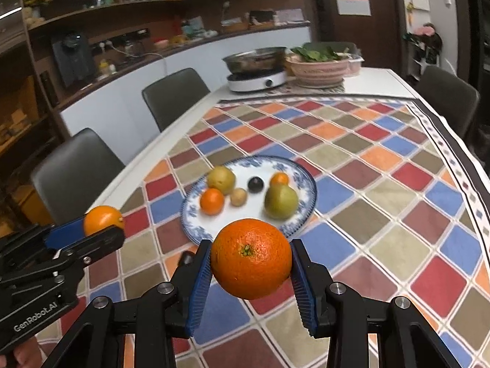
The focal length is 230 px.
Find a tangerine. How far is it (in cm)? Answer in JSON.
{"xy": [251, 258], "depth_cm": 9.4}
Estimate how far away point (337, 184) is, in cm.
35.1
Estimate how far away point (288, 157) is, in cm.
43.6
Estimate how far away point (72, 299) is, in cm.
8.1
